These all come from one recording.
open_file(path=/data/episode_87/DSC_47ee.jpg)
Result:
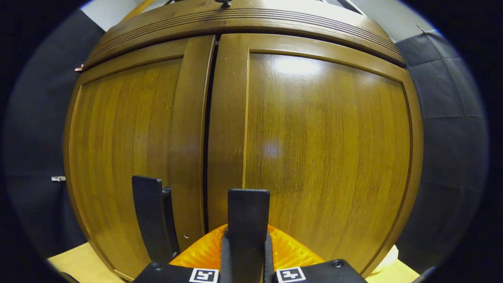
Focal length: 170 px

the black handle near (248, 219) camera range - 103 millimetres
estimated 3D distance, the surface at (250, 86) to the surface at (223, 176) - 94 millimetres
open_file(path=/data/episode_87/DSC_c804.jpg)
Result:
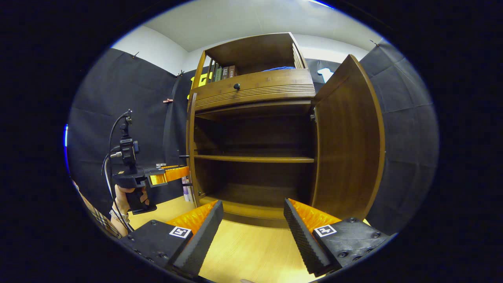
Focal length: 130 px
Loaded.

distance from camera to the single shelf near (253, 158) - 439 millimetres
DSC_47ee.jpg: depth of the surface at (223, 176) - 137 millimetres
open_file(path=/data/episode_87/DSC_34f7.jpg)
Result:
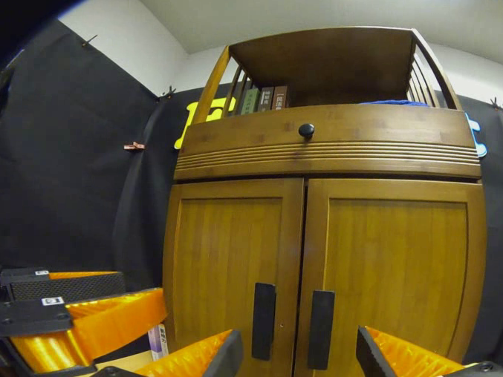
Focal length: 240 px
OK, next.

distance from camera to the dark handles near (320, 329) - 248 millimetres
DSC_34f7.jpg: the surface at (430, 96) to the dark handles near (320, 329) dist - 630 millimetres
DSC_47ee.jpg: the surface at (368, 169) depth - 136 millimetres
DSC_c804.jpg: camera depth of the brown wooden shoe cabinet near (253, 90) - 423 millimetres
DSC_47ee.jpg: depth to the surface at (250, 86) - 142 millimetres
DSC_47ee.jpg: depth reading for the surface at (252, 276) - 91 millimetres
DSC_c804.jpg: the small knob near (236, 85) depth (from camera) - 425 millimetres
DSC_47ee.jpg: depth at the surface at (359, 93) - 140 millimetres
